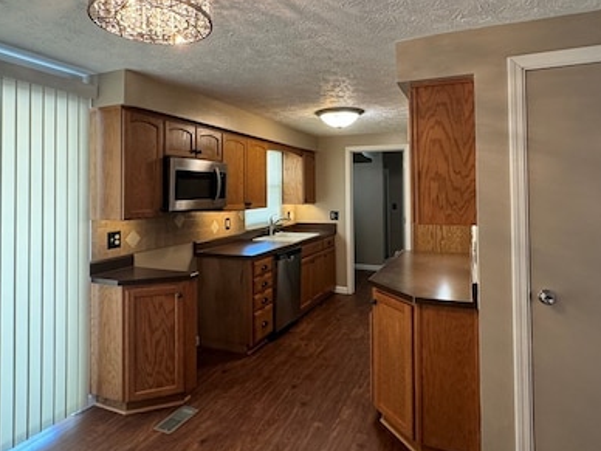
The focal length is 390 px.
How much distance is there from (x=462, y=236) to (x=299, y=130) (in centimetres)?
260

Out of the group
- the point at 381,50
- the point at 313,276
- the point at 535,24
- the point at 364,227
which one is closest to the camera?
the point at 535,24

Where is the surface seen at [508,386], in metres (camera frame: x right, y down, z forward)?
(1.01, 0.77, 2.04)

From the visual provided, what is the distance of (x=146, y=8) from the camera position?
112cm

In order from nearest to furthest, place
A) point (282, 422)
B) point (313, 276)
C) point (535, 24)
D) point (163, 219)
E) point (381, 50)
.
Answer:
point (535, 24), point (381, 50), point (282, 422), point (163, 219), point (313, 276)

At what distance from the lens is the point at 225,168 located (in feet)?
11.9

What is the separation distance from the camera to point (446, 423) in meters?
2.27

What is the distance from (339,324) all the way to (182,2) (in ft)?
13.2

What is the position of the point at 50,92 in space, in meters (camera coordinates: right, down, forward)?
(-1.63, -0.88, 2.40)

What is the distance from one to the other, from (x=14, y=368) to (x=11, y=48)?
6.15ft

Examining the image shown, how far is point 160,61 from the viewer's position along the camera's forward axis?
2.42m

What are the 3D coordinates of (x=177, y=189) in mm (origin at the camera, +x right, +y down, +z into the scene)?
(-1002, -309, 3102)

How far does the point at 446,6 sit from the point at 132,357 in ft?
9.17

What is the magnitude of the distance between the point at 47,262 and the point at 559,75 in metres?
3.08

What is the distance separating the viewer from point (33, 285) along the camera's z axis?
2.42 m

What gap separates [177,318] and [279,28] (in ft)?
6.85

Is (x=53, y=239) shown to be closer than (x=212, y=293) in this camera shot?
Yes

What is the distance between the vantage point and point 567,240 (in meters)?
1.88

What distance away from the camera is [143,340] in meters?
2.75

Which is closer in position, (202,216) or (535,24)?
(535,24)

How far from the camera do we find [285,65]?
2.53 meters

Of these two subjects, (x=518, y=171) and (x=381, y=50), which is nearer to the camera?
(x=518, y=171)

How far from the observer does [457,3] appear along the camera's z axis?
168 centimetres
